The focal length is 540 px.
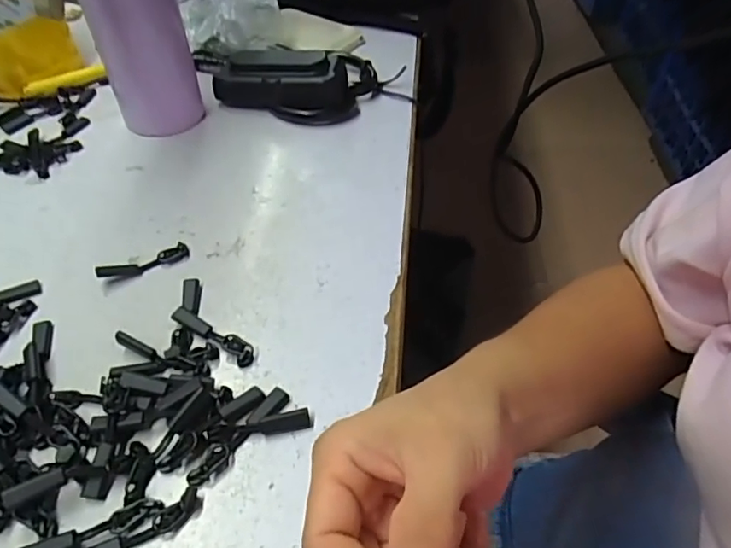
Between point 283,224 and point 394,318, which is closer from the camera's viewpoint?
point 394,318

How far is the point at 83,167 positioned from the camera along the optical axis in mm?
400

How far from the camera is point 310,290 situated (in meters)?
0.325

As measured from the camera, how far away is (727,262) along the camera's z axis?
24.1 centimetres

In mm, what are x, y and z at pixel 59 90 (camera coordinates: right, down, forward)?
(-261, -156, 460)

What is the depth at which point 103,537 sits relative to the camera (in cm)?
22.7

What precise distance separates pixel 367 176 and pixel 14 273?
0.782 ft

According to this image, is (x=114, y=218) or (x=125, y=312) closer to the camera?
(x=125, y=312)

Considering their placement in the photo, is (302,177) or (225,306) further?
(302,177)

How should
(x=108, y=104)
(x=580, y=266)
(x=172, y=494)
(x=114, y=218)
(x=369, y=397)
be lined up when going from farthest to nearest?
(x=580, y=266) > (x=108, y=104) > (x=114, y=218) > (x=369, y=397) > (x=172, y=494)

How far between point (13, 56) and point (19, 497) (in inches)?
15.22

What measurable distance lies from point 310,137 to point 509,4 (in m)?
0.376

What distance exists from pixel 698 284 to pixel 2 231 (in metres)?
0.418

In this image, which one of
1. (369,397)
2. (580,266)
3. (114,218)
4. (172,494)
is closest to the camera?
(172,494)

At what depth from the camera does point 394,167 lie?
40.3cm

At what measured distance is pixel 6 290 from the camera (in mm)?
319

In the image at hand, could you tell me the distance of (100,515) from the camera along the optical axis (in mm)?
235

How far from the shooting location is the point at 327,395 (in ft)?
0.910

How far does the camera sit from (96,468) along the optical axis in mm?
240

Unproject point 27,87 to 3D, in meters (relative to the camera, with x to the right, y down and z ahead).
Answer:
(-0.283, -0.157, 0.452)

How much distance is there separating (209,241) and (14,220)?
13.9cm

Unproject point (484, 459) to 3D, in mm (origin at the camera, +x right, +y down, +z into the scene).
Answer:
(42, 66, 192)

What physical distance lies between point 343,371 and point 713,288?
7.58 inches
